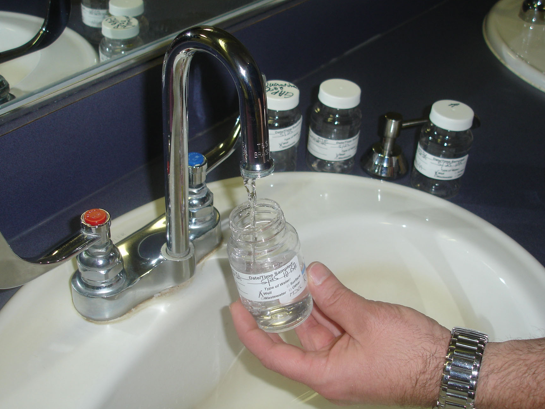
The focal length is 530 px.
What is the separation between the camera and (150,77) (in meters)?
0.62

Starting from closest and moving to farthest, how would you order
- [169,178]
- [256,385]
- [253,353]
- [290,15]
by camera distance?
[169,178], [253,353], [256,385], [290,15]

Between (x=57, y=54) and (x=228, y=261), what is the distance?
0.93 ft

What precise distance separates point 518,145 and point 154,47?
540 millimetres

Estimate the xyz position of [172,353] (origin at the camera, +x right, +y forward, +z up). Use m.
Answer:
(-0.10, 0.53, -0.15)

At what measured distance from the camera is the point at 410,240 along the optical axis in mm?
638

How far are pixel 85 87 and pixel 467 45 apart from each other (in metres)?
0.76

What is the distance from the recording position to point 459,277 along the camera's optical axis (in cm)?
62

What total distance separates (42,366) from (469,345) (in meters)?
0.38

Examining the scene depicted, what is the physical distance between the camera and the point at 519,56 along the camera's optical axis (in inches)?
37.3

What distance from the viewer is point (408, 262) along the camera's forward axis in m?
0.65

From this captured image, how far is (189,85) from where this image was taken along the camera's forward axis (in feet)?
2.27

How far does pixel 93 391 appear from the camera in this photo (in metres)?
0.45

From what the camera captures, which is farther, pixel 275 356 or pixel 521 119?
pixel 521 119

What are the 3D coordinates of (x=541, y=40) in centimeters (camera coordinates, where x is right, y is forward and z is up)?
(50, 99, 30)

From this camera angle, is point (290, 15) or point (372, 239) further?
point (290, 15)

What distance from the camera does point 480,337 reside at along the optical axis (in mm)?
492

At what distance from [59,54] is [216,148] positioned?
0.68ft

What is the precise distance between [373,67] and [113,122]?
0.51 metres

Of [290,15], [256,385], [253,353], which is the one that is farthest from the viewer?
[290,15]

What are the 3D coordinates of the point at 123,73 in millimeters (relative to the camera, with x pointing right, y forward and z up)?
(-165, 592, 146)

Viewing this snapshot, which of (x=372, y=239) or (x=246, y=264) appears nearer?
(x=246, y=264)

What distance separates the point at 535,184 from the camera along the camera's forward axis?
729 mm
